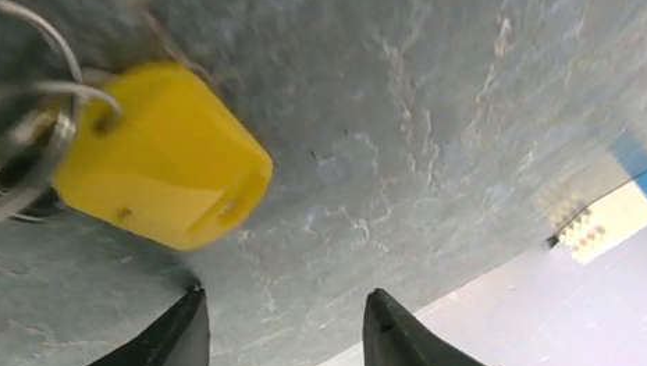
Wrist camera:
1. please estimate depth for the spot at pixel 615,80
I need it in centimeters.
18.4 centimeters or so.
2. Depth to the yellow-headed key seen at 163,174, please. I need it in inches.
3.1 inches or so.
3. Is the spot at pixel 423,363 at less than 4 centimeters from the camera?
No
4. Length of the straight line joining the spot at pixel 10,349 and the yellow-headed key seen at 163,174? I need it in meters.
Best guess: 0.065 meters.
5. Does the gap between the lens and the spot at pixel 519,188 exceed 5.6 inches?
Yes
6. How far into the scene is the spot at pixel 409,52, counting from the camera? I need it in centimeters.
Its depth is about 10.1 centimeters.
